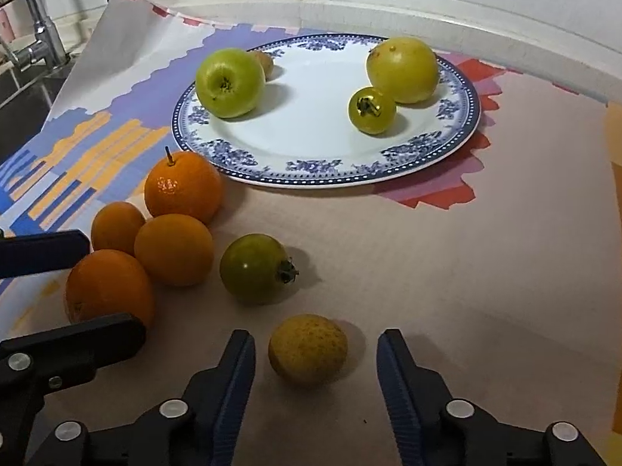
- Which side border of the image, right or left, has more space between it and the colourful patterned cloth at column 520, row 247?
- Left
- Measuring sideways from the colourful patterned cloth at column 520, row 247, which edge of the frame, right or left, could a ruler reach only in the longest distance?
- Left
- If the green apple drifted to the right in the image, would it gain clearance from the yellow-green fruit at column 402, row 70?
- No
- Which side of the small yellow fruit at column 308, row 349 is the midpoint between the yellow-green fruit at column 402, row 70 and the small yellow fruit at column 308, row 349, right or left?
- Right
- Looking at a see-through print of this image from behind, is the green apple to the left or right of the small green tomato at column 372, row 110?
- Right
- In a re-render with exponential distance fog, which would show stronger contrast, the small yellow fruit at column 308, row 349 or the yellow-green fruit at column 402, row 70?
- The small yellow fruit
